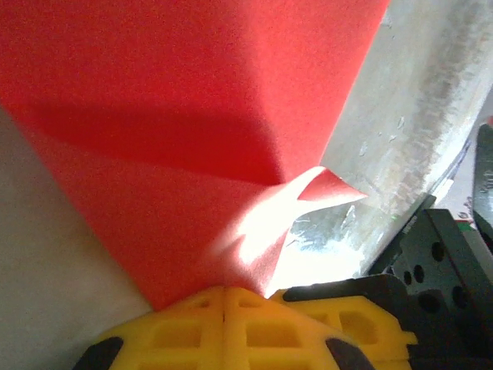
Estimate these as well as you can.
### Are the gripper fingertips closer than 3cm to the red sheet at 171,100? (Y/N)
N.

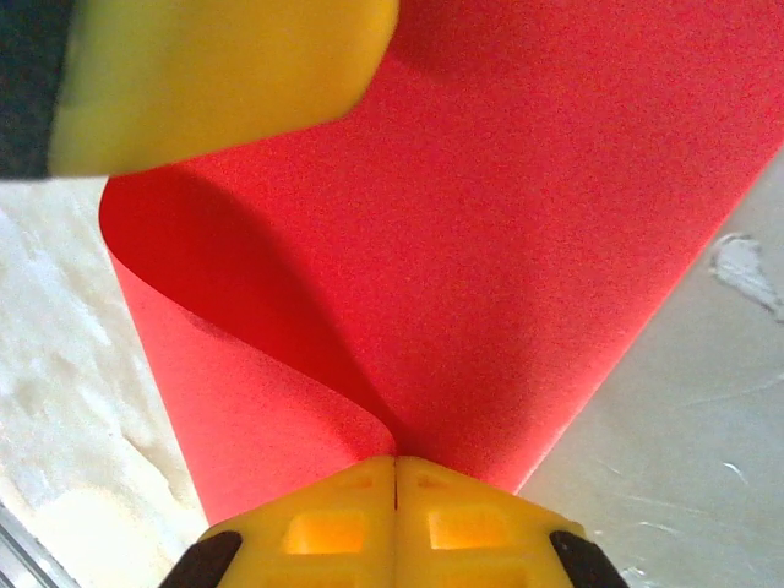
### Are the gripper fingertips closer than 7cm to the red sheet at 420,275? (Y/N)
Y.

